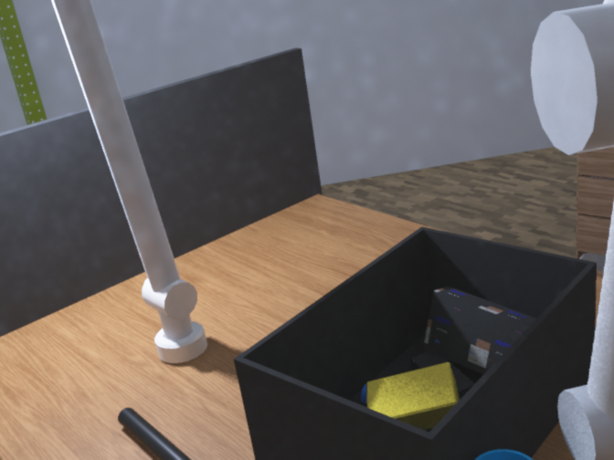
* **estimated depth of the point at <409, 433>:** 68.6cm
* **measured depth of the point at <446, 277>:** 108.0cm
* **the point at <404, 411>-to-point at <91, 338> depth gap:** 42.4cm
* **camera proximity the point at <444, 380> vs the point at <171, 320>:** the point at <444, 380>
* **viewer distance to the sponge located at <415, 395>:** 85.8cm
